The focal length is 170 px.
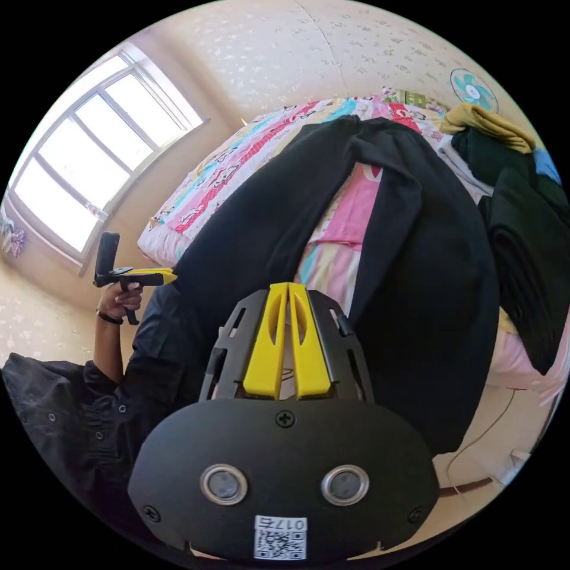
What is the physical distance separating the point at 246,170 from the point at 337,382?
685mm

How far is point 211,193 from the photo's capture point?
55.1 centimetres

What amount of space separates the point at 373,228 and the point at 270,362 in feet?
0.79

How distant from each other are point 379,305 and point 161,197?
5.794 feet

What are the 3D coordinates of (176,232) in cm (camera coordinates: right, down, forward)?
(-40.3, -21.4, 51.6)

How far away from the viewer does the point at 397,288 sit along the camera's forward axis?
0.613 ft

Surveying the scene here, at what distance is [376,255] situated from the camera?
8.04 inches

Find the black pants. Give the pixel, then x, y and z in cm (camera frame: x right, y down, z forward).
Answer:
[380,249], at (13.3, -5.7, 20.4)

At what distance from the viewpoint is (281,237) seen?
287 mm

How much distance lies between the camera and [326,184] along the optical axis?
1.012ft

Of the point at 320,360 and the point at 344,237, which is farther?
the point at 344,237

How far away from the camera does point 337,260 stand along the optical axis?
240 mm

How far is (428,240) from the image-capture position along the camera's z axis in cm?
17.9

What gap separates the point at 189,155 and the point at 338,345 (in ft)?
6.43

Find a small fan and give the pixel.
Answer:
[472,89]

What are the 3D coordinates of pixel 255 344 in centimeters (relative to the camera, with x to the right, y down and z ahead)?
(-1.4, 2.6, 7.7)

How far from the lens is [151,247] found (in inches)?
25.27

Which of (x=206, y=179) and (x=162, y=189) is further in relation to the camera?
(x=162, y=189)

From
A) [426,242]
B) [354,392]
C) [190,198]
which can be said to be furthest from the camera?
[190,198]
